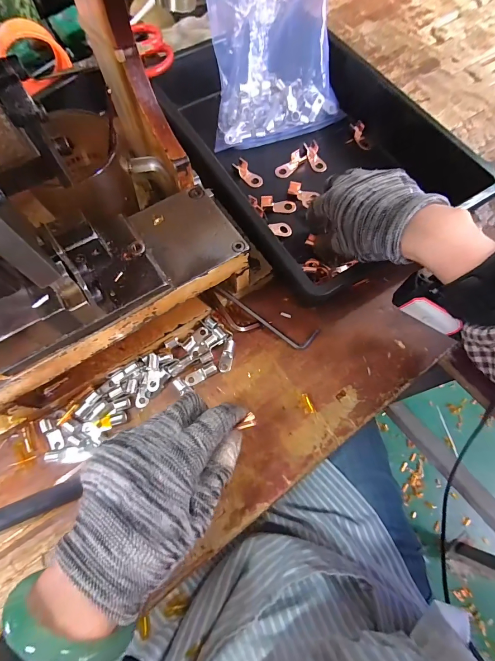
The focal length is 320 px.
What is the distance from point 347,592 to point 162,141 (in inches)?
18.75

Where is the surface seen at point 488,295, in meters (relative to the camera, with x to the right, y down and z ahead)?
(0.165, -0.024, 0.218)

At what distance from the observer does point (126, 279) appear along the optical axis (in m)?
0.24

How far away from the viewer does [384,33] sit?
1.682ft

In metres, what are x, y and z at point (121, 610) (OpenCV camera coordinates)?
(-0.064, 0.141, 0.160)

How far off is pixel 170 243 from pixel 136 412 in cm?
16.0

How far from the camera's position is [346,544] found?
0.38m

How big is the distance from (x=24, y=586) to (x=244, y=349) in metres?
0.23

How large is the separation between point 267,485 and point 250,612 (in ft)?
0.49

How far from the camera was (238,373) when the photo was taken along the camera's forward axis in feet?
1.03

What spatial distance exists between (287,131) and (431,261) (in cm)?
28.5

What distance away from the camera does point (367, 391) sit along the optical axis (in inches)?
12.13

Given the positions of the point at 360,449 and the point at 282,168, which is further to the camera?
the point at 360,449

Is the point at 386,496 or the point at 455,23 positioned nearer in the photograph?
the point at 386,496

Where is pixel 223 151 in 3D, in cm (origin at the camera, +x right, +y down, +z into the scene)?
(-3.1, -23.0, 40.8)

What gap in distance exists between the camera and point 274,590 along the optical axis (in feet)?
1.06

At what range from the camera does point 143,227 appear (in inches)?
10.56

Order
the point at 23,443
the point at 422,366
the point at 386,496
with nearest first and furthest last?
the point at 23,443
the point at 422,366
the point at 386,496

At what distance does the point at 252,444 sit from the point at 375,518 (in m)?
0.24

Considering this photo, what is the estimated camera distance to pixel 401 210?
24.1 cm

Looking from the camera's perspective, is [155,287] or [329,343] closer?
[155,287]

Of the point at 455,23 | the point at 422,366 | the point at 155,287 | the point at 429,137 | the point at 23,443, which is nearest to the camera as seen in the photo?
the point at 155,287

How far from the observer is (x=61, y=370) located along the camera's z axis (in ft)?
0.82
